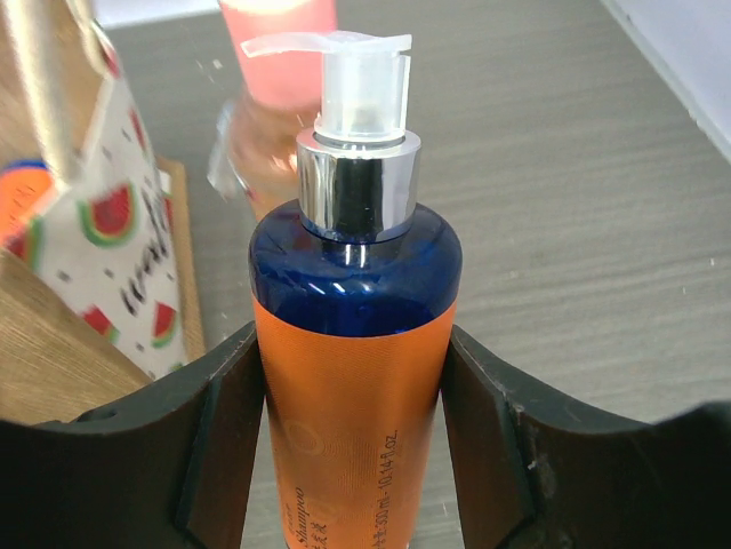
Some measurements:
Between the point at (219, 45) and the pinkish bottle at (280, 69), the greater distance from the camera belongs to the point at (219, 45).
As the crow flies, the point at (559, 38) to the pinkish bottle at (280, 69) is 41 cm.
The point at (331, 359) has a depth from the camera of 11 cm.
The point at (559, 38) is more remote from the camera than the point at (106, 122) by 24 cm.
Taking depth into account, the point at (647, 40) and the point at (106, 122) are 48 cm apart.
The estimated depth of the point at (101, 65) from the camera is 21 cm.
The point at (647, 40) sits 43 cm from the camera.
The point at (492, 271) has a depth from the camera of 30 cm.
